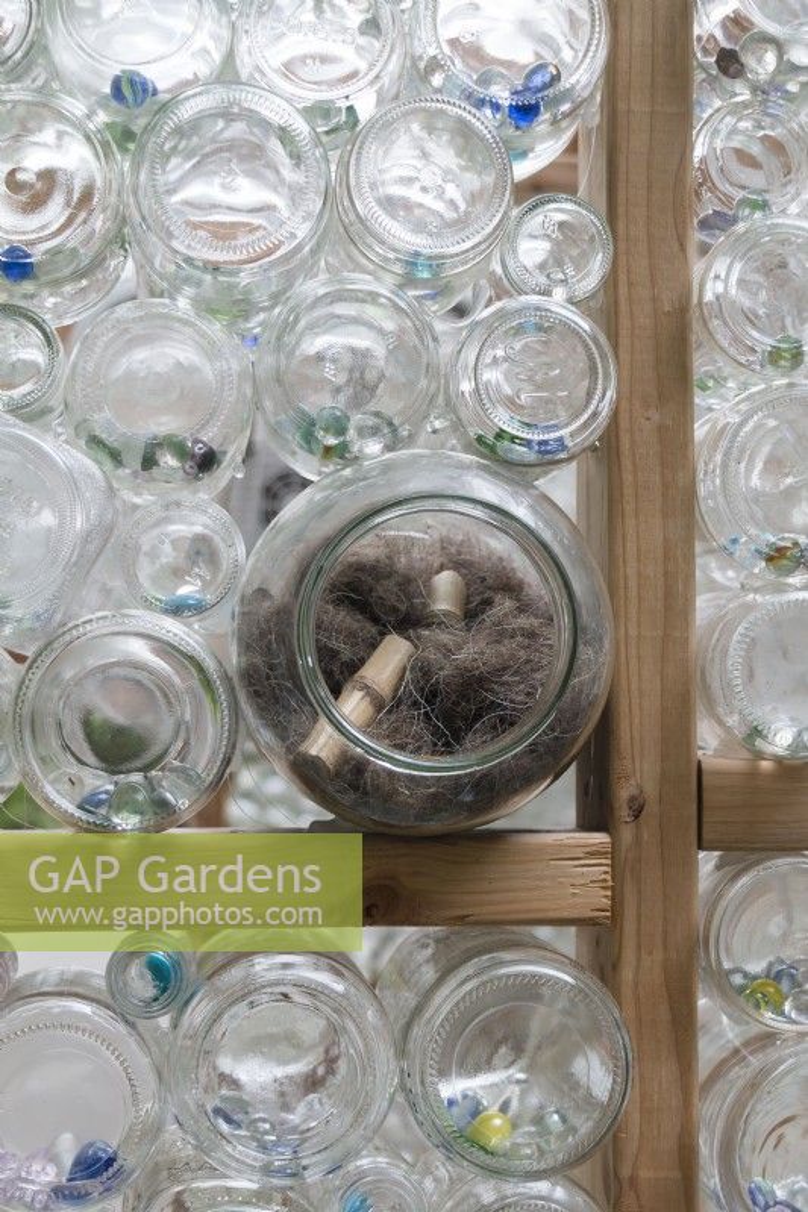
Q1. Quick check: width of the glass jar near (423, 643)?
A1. 150 millimeters

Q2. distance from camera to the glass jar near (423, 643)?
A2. 752 millimeters

